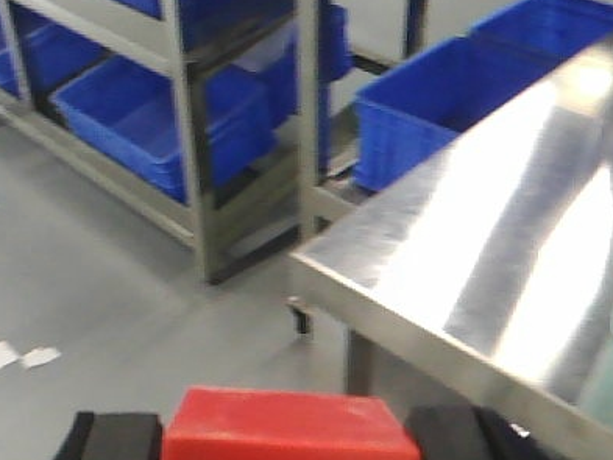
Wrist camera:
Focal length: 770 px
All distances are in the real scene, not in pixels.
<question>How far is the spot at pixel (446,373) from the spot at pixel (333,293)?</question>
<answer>~0.094 m</answer>
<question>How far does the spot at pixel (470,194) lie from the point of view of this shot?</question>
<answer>Around 0.609 m.</answer>
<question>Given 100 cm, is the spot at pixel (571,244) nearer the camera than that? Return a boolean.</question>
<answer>True</answer>
